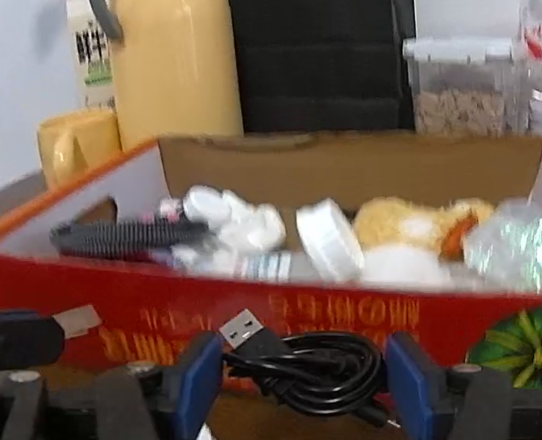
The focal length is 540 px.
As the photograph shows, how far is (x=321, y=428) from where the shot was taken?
223 millimetres

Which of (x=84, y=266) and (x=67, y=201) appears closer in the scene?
(x=84, y=266)

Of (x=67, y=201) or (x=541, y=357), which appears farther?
(x=67, y=201)

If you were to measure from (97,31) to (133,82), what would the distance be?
0.543 feet

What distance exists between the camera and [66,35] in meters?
0.89

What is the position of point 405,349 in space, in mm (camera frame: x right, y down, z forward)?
(30, 29, 116)

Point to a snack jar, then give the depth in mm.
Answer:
(459, 89), 521 mm

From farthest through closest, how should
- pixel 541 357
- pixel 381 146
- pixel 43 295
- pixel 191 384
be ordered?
pixel 381 146 → pixel 43 295 → pixel 541 357 → pixel 191 384

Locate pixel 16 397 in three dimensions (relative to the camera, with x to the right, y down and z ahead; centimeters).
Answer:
(-4.4, 3.0, 8.1)

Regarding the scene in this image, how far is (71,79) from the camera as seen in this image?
922 mm

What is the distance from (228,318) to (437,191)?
0.24 metres

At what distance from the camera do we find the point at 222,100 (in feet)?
1.86

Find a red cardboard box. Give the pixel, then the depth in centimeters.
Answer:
(304, 316), 20.9 centimeters

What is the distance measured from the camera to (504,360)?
190 millimetres

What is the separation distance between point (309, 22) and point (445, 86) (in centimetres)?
17.4

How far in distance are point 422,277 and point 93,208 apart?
0.25 metres

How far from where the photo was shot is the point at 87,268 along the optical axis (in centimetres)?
23.5

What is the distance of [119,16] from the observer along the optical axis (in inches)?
20.19

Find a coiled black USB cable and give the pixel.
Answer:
[304, 367]

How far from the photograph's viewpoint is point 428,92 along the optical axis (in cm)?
54.2
